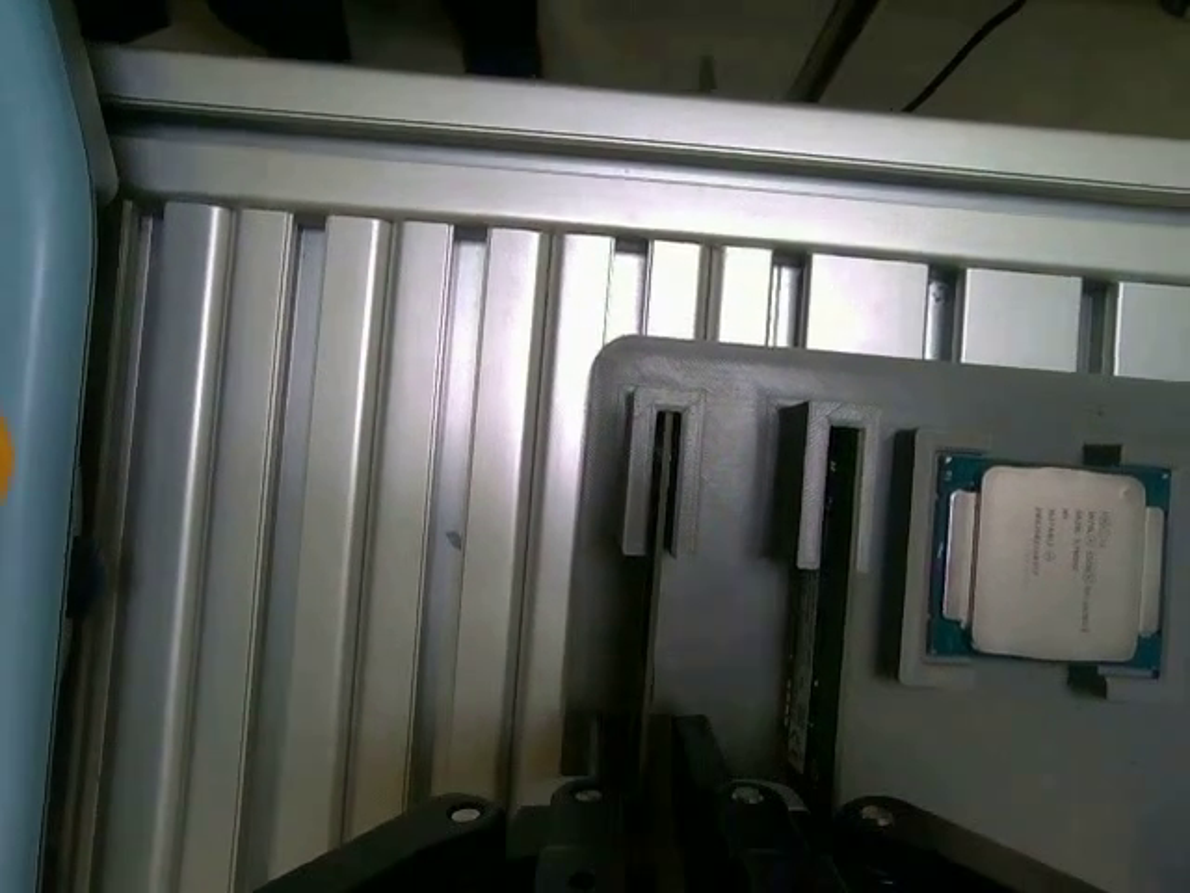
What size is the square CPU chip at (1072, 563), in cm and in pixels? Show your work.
True size ≈ 5.3 cm
Opposite edges: (931, 554), (1161, 570)
Size in pixels = √((1161 - 931)² + (570 - 554)²) = 231 px
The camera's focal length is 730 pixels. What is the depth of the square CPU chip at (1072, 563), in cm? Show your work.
Distance from the camera = focal length × true size / size in pixels = 730 × 5.3 / 231 = 16.7 cm
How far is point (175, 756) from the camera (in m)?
0.18
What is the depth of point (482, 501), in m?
0.18
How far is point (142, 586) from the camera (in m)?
0.18
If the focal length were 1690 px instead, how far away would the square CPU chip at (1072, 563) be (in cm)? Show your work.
Distance from the camera = focal length × true size / size in pixels = 1690 × 5.3 / 231 = 38.8 cm
